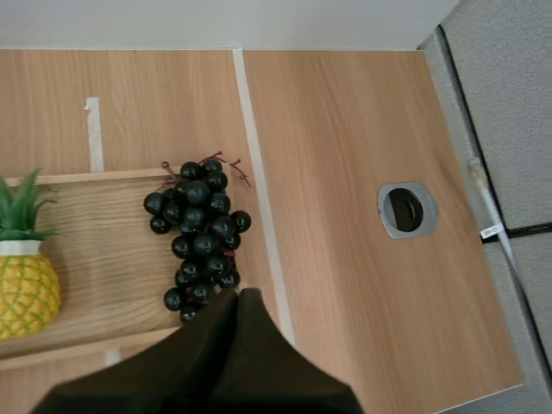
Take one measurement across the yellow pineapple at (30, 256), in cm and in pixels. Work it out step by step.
Physical size: about 12.5 cm
Edge pixels: (30, 174), (30, 334)
Size in the image = 334 - 174 = 160 px
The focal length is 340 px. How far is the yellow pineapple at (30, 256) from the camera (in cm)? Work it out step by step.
Depth = focal length * physical size / size in the image = 340 * 12.5 / 160 = 26.6 cm
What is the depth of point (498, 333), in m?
0.40
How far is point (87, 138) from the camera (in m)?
0.34
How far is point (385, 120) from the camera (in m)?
0.43
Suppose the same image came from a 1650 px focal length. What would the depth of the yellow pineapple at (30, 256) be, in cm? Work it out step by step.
Depth = focal length * physical size / size in the image = 1650 * 12.5 / 160 = 128.9 cm
